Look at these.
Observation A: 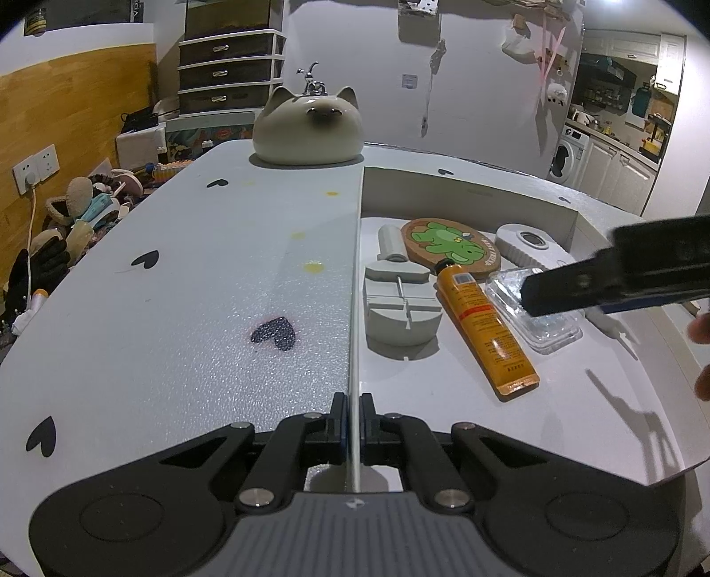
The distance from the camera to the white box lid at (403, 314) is 0.195 meters.
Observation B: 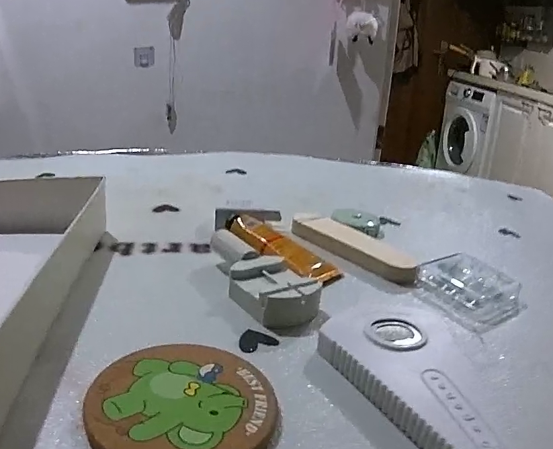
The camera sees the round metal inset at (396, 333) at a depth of 0.292 meters.
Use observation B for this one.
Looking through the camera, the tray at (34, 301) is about 0.253 meters away.
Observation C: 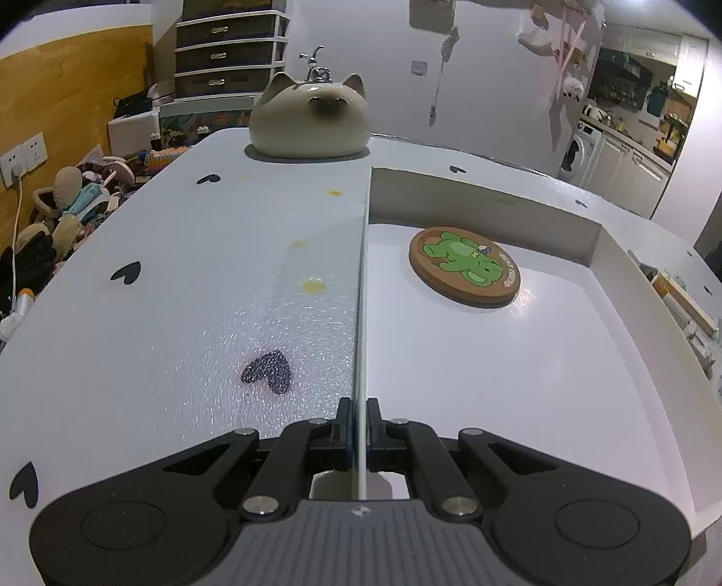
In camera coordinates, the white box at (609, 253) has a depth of 0.286 meters.
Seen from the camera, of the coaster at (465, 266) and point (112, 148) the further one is point (112, 148).
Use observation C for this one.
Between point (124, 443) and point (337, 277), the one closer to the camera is point (124, 443).
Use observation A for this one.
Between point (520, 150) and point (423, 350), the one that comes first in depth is point (423, 350).
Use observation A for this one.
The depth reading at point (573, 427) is 0.167 meters.
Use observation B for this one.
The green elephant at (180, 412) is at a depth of 0.222 meters.
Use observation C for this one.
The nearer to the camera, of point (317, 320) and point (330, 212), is point (317, 320).
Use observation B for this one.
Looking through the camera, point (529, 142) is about 2.320 meters away.
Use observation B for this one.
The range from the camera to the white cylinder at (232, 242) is 0.377 meters.
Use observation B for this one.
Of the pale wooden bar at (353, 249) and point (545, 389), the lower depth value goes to point (545, 389).
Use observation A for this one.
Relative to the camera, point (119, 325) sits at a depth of 0.195 meters.
